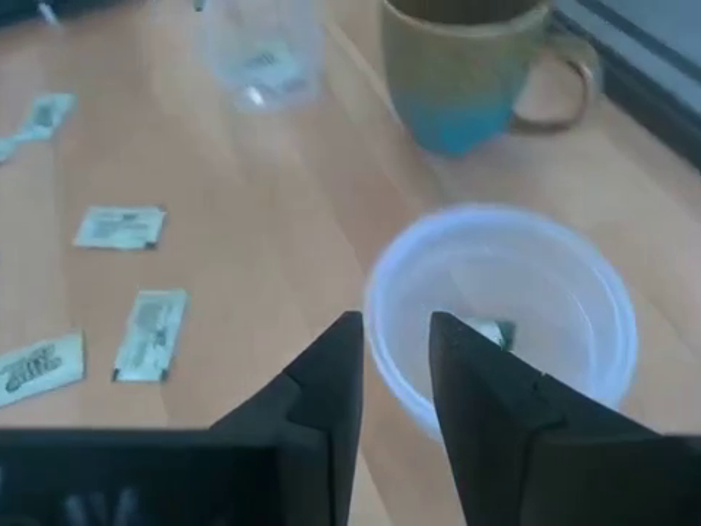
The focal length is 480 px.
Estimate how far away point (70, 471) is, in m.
0.034
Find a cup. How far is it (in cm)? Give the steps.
Pixel: (457, 65)
Edge pixels: (386, 76), (601, 80)
Span in the image = √((601 − 386)² + (80 − 76)²) = 215 px
True span ≈ 12.9 cm
Depth = focal length × true span / span in the image = 480 × 12.9 / 215 = 28.8 cm
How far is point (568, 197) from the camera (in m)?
0.326
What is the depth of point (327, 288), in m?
0.304
